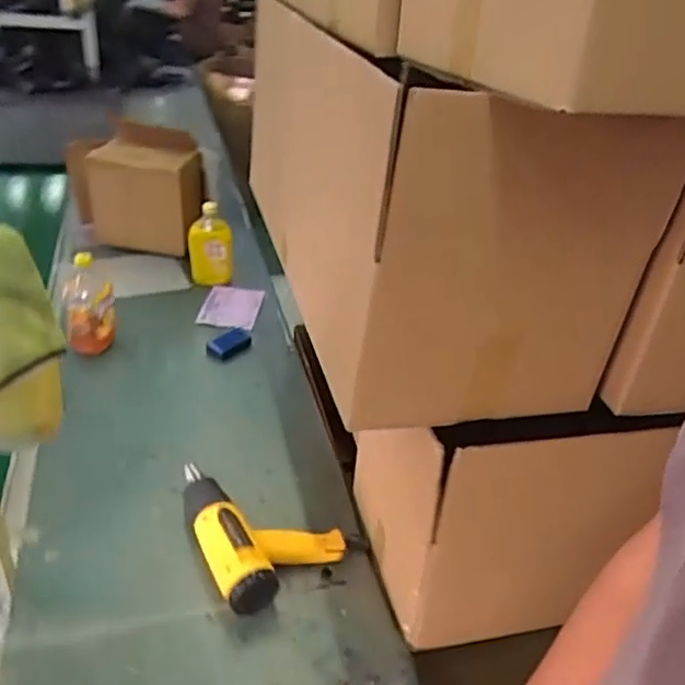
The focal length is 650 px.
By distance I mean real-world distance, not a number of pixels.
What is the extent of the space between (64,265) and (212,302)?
16.68 inches

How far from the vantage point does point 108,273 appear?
1660mm

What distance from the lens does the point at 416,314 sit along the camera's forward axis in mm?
623

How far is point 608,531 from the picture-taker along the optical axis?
2.468 ft

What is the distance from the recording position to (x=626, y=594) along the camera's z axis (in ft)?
1.50

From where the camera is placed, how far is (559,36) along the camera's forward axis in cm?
54.6

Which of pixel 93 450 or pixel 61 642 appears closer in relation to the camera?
pixel 61 642

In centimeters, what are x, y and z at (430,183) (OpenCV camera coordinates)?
(7.3, -13.2, 53.8)

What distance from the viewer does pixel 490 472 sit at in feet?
2.30

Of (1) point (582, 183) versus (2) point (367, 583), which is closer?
(1) point (582, 183)

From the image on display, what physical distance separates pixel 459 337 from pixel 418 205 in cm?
15.8

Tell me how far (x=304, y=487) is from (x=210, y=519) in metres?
0.22

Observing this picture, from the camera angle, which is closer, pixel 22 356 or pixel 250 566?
pixel 22 356

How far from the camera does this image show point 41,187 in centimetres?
228.8

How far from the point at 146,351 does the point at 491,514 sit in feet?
2.51

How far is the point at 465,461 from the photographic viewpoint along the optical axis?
2.268 ft

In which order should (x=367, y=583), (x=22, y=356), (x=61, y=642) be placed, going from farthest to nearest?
(x=367, y=583) → (x=61, y=642) → (x=22, y=356)

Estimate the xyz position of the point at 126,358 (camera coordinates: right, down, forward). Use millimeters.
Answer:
(-403, 30, 1209)

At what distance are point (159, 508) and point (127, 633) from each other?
237mm

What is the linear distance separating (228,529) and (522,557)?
391 mm

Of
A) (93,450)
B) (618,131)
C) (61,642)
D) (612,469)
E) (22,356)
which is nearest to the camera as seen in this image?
(618,131)

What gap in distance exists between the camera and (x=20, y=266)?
2.160ft

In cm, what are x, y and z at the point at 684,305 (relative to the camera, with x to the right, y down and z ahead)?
(36.2, -3.9, 68.7)
